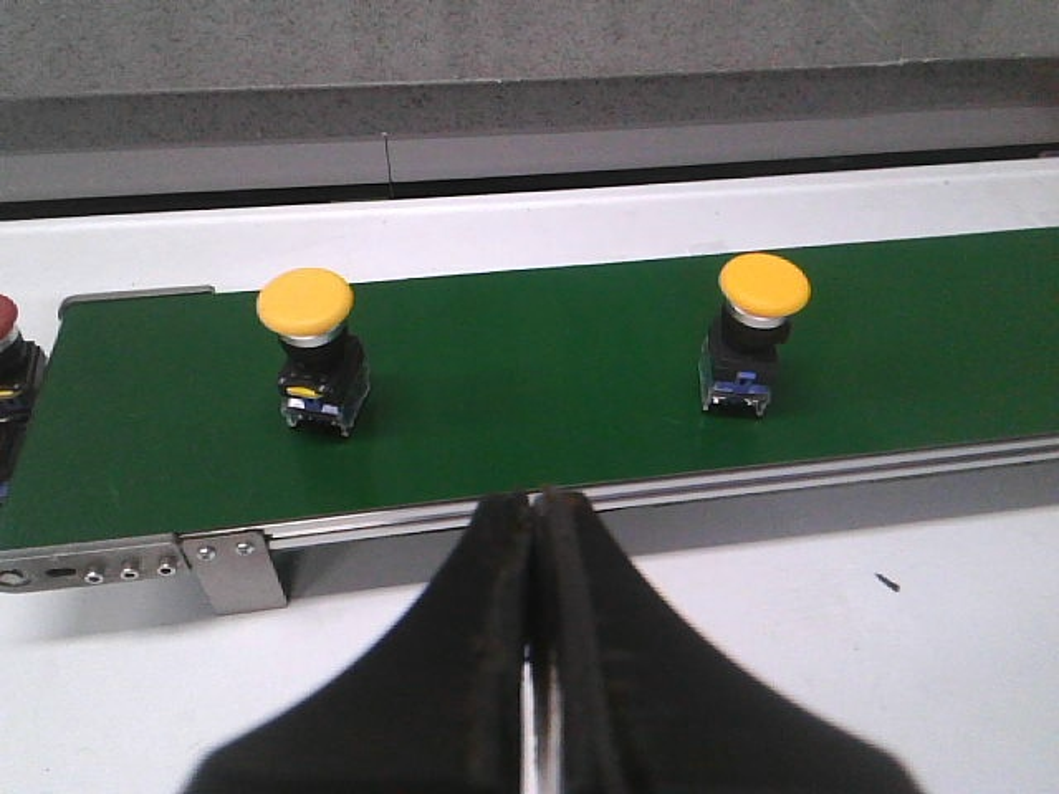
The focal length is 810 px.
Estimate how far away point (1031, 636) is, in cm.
39.5
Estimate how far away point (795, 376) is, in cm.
40.9
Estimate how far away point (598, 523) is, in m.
0.104
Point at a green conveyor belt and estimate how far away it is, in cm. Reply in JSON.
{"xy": [531, 379], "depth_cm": 40.4}
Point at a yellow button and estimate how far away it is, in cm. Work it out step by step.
Location: (303, 301)
Edge pixels: (257, 302), (353, 302)
Apparent span = 353 - 257 = 96 px
True span: about 3.8 cm
Distance from the camera = focal length * true span / apparent span = 810 * 3.8 / 96 = 32.1 cm
